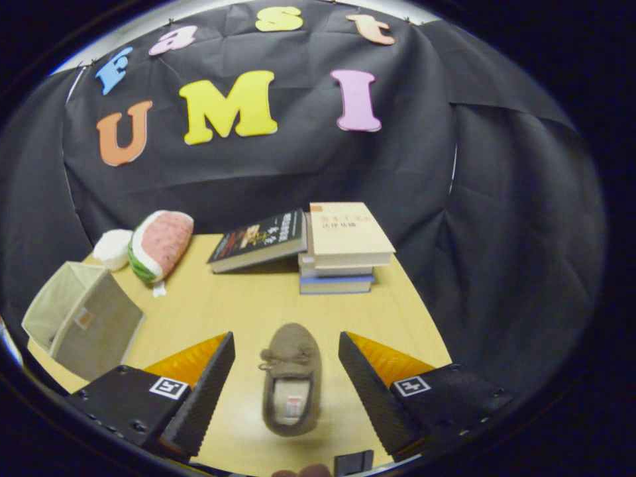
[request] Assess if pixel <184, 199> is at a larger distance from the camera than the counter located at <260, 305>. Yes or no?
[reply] yes
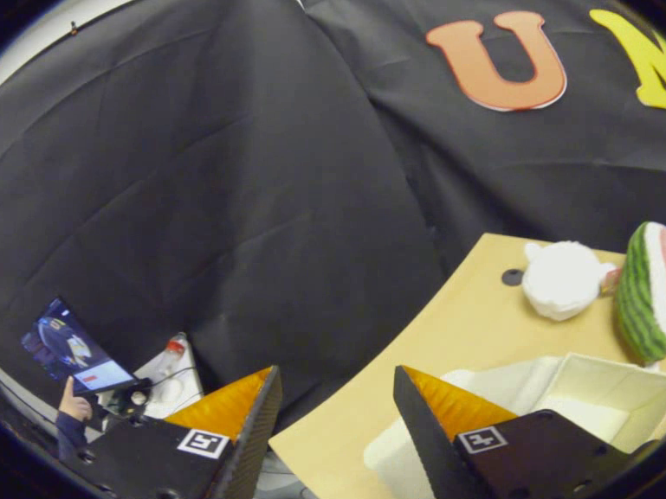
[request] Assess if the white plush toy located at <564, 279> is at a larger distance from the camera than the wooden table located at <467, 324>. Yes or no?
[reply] no
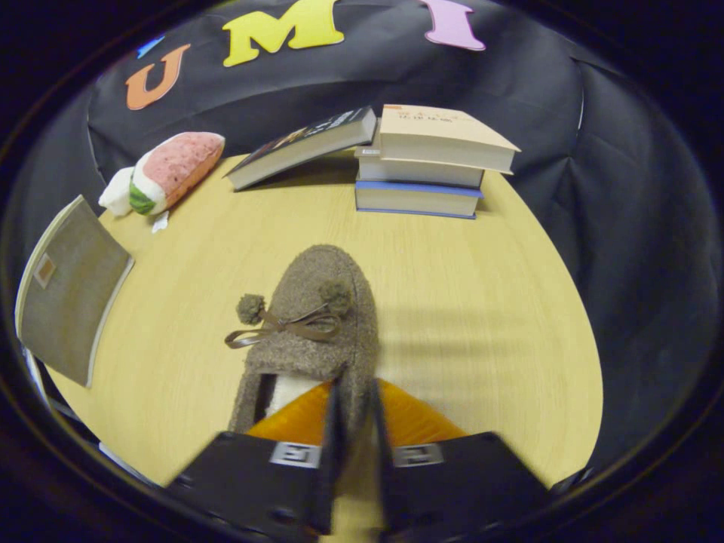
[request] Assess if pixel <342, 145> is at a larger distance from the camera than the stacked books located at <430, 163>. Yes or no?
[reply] yes
